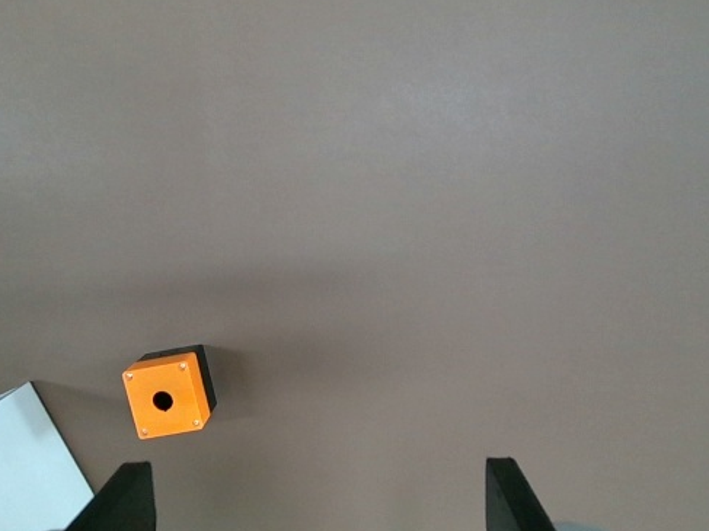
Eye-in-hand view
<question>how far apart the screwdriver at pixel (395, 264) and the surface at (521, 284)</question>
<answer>I don't see any screwdriver in this image.</answer>
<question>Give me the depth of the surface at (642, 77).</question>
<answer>Somewhere near 59.2 cm.</answer>
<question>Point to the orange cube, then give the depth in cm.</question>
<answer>(168, 396), 60.7 cm</answer>
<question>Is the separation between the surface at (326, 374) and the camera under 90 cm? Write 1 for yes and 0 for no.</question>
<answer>1</answer>
